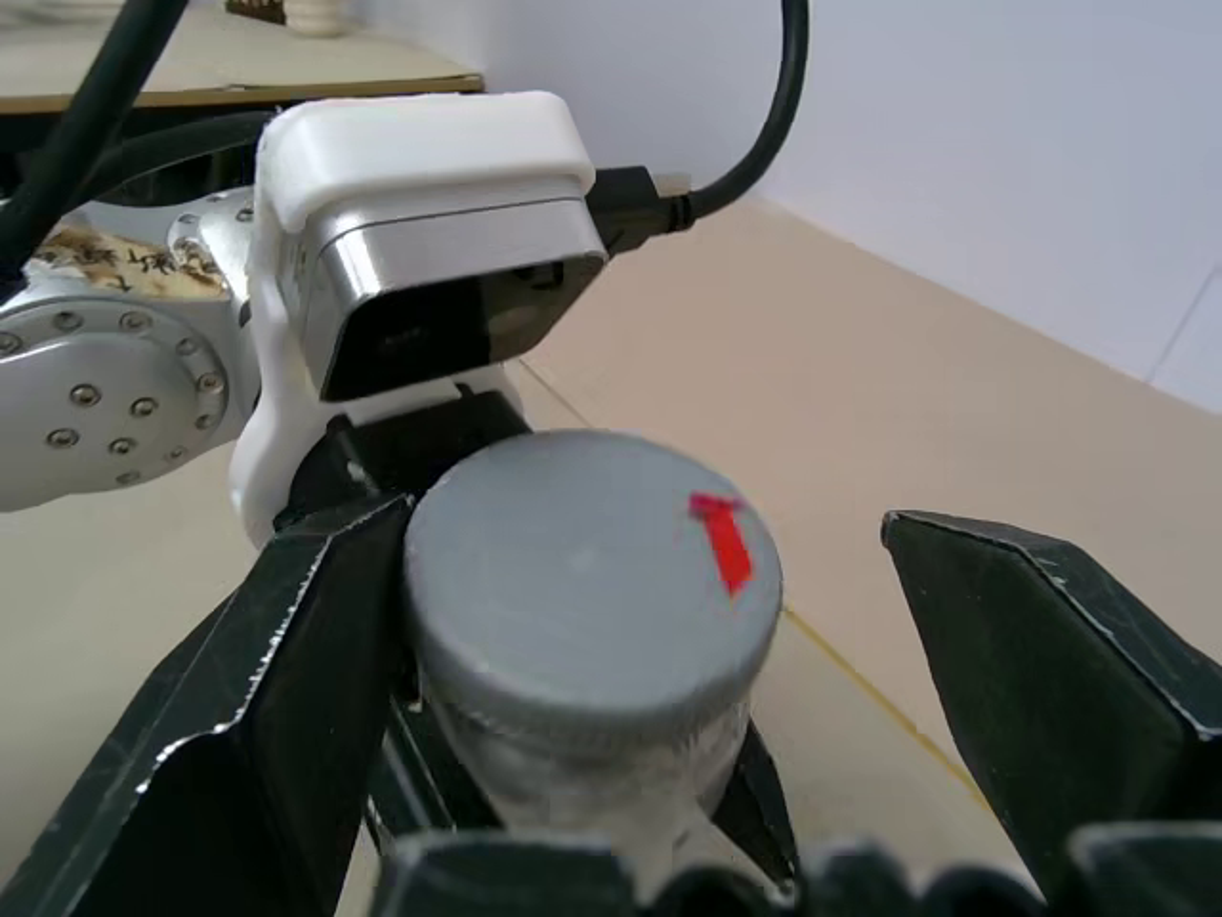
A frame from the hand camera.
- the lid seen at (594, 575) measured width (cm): 4
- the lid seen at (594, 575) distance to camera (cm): 9
